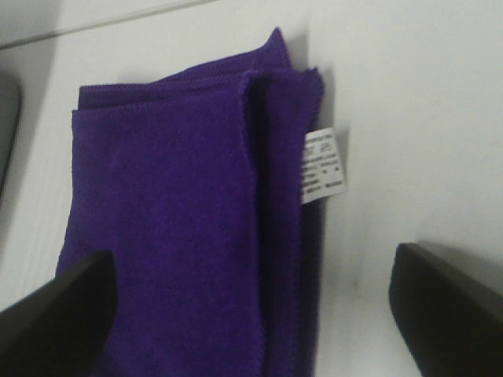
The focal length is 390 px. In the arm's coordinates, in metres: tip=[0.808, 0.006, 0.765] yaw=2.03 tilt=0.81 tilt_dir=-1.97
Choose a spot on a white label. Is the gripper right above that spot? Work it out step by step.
White label: at (322, 167)
Where the gripper would land: (320, 273)
Error right in the picture ≈ 0.005 m
Error up in the picture ≈ 0.043 m
Picture right, in the arm's axes = (cos(yaw), sin(yaw)) = (cos(2.03), sin(2.03)) = (-0.443, 0.896)
Picture up, in the arm's axes = (-sin(yaw), cos(yaw)) = (-0.896, -0.443)
Move = error right · picture right + error up · picture up = 0.005 · (-0.443, 0.896) + 0.043 · (-0.896, -0.443) = (-0.041, -0.015) m
New position = tip + move = (0.808, 0.006) + (-0.041, -0.015) = (0.767, -0.009) m
Distance to move = √((-0.041)² + (-0.015)²) = 0.044 m
Lined up (within 0.02 m)? 0.044 ≥ 0.02, so no
